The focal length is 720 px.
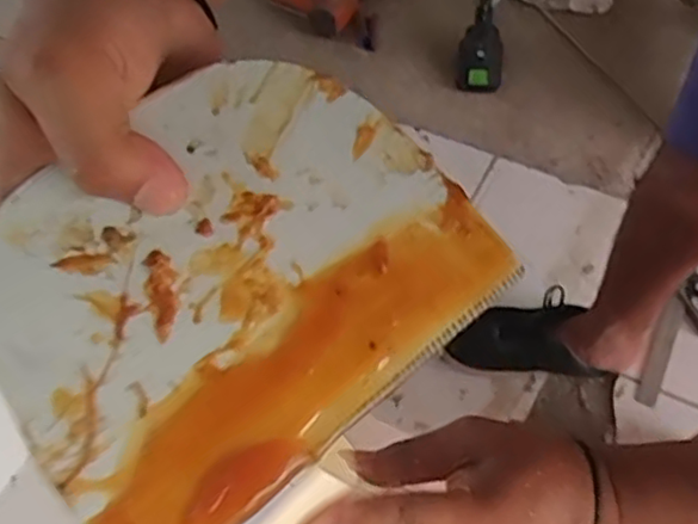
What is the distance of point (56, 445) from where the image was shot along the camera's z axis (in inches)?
8.03

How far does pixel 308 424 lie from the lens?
0.694 ft

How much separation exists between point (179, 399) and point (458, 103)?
48.56 inches

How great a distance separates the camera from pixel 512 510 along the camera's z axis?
305mm

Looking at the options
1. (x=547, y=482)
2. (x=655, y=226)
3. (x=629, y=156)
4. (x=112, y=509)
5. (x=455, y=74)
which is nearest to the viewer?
(x=112, y=509)

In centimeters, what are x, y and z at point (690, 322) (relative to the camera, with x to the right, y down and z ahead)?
(50.0, 8.9, 107.1)

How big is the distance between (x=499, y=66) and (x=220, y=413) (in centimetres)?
126.5

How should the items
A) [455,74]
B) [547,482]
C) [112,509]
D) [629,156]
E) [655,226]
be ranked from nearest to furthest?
1. [112,509]
2. [547,482]
3. [655,226]
4. [629,156]
5. [455,74]

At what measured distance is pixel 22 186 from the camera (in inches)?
8.66

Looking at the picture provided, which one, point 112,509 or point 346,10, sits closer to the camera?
point 112,509

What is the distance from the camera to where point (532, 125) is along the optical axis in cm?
132.2

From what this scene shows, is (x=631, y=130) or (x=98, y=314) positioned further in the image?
(x=631, y=130)

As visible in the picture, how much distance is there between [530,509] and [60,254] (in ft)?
0.706

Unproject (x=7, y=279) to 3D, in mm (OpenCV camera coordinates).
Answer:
(-101, 5, 213)

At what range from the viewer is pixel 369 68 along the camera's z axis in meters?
1.412

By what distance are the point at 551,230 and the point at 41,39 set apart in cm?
105.5

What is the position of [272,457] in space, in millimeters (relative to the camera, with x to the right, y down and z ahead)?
(-22, 56, 207)

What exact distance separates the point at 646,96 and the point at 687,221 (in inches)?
26.48

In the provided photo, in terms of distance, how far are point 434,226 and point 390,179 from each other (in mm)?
21

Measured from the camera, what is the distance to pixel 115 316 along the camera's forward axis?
21.5cm

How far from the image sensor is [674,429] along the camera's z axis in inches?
38.59

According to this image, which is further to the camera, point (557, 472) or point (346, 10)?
point (346, 10)

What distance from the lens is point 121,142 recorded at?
0.205 meters
